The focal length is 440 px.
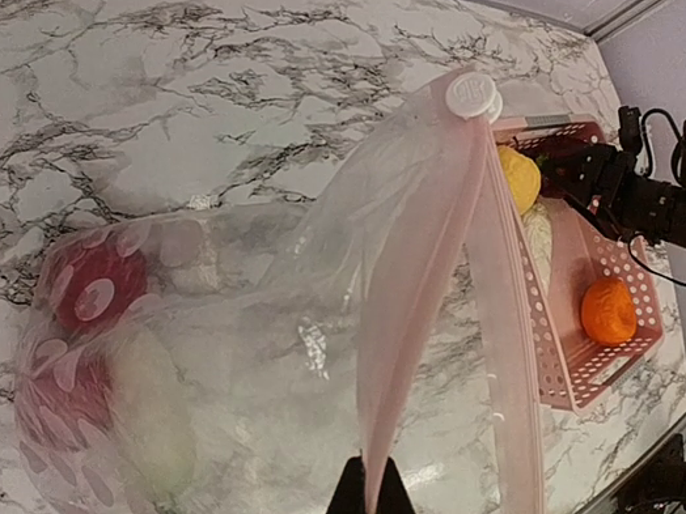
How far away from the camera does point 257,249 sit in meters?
0.354

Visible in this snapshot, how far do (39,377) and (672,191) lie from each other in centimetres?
53.1

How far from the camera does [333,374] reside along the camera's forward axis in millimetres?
356

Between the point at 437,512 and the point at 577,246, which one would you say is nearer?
the point at 437,512

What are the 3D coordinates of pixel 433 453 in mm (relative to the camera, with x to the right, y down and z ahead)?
(84, 186, 384)

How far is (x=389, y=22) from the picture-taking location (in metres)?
0.469

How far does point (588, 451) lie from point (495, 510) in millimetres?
165

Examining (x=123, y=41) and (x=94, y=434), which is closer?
(x=94, y=434)

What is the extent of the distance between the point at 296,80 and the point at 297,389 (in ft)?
0.935

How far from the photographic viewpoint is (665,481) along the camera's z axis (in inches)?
18.24

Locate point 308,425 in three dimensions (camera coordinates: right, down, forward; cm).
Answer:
(-2.9, 13.7, 34.1)

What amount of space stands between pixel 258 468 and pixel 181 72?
34.8 centimetres

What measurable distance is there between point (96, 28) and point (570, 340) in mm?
612

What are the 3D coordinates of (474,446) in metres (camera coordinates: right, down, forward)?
(0.129, 0.191, 0.401)

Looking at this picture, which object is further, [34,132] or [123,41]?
[123,41]

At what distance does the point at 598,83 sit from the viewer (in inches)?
24.87

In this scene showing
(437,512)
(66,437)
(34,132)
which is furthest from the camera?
(437,512)

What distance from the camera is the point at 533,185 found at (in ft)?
1.305

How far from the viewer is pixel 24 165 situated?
0.977 feet

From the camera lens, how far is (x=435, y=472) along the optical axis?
0.381m

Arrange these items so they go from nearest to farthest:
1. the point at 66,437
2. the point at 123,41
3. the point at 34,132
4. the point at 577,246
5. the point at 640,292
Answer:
the point at 66,437
the point at 34,132
the point at 123,41
the point at 640,292
the point at 577,246

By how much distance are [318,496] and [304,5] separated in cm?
48.3

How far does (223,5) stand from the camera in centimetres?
39.3
